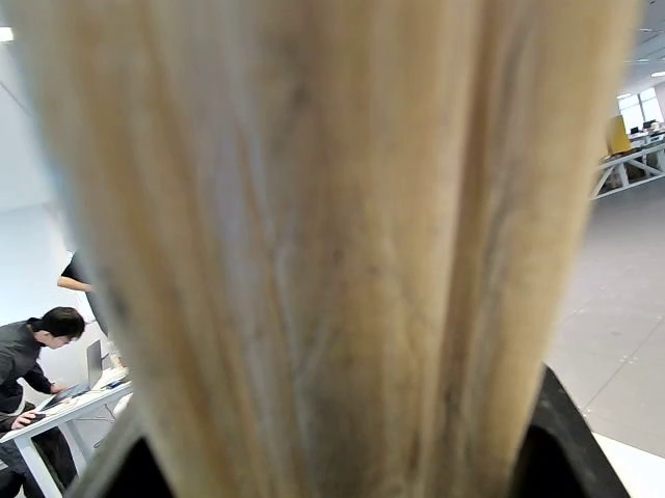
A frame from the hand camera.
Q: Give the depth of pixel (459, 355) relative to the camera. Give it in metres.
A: 0.051 metres
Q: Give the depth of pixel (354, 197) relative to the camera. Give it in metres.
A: 0.044 metres
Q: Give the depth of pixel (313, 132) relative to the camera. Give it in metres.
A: 0.041 metres
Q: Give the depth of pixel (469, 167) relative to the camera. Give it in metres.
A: 0.044 metres
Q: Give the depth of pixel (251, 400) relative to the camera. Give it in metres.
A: 0.052 metres
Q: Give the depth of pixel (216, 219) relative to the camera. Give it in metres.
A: 0.044 metres
